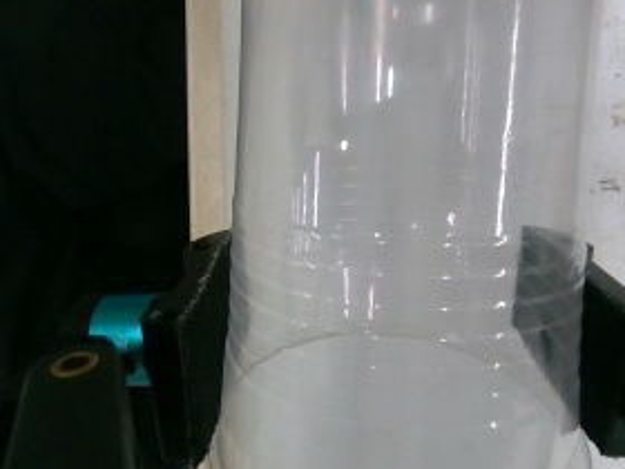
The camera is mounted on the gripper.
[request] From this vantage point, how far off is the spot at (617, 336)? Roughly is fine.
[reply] 3 in
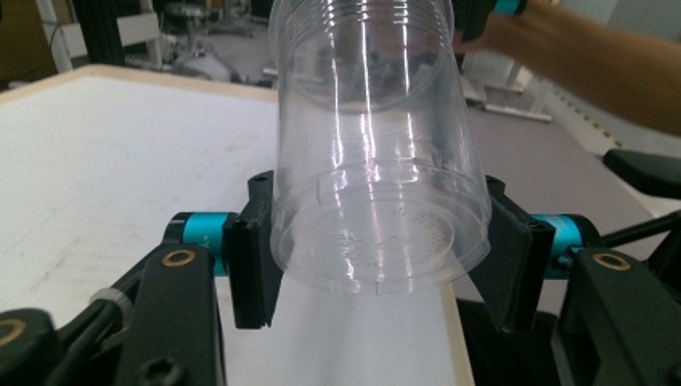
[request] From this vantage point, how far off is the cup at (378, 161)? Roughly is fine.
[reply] 3 in
